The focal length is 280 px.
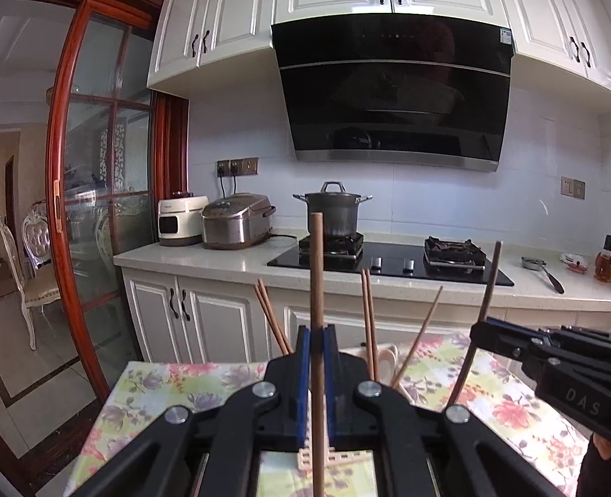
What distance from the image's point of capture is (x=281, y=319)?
0.890 m

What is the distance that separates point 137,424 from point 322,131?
116.7cm

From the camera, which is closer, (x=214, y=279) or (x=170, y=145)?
(x=214, y=279)

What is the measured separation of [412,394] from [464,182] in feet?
3.426

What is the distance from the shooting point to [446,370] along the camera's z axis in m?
0.493

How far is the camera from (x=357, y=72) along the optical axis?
0.916 meters

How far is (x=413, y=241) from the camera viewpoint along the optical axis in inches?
48.11

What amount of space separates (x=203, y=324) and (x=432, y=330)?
2.645 ft

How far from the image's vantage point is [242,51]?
941 mm

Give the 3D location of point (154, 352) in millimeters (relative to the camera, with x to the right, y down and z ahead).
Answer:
(-739, 493, 1172)

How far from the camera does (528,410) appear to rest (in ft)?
1.074

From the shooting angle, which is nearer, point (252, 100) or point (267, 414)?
point (267, 414)

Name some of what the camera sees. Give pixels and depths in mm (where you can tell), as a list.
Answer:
- round wooden chopstick (317, 293): 129 mm
- cream holder (304, 459): 284 mm
- darker chopstick (488, 293)

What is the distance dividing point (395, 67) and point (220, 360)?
131.1 centimetres

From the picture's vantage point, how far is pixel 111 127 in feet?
3.641

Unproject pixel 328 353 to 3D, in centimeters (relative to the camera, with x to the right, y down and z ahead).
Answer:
(0.8, 3.8, 9.8)

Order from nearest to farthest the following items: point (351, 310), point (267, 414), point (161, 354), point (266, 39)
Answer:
point (267, 414) → point (351, 310) → point (266, 39) → point (161, 354)

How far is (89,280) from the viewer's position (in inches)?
43.30
